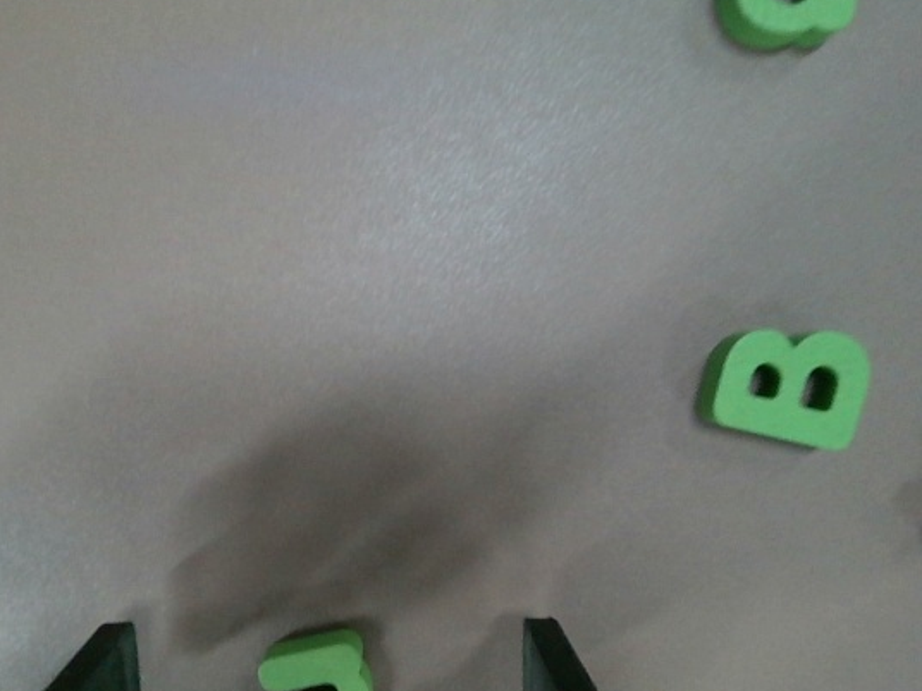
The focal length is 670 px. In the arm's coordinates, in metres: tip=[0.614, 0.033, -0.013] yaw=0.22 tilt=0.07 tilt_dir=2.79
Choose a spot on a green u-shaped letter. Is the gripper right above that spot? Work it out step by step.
Green u-shaped letter: at (317, 686)
Where the gripper would land: (331, 631)
Offset right in the picture: about -0.004 m
Offset up in the picture: about -0.011 m
Picture right, in the arm's axes = (cos(yaw), sin(yaw)) = (cos(0.22), sin(0.22)) = (0.976, 0.218)
Picture up, in the arm's axes = (-sin(yaw), cos(yaw)) = (-0.218, 0.976)
Move = offset right * picture right + offset up * picture up = -0.004 * (0.976, 0.218) + (-0.011) * (-0.218, 0.976) = (-0.002, -0.012) m
Goal = tip + move = (0.614, 0.033) + (-0.002, -0.012) = (0.612, 0.021) m
Length of the move = sqrt((-0.002)^2 + (-0.012)^2) = 0.012 m
Lined up (within 0.02 m)? 0.012 < 0.02, so yes
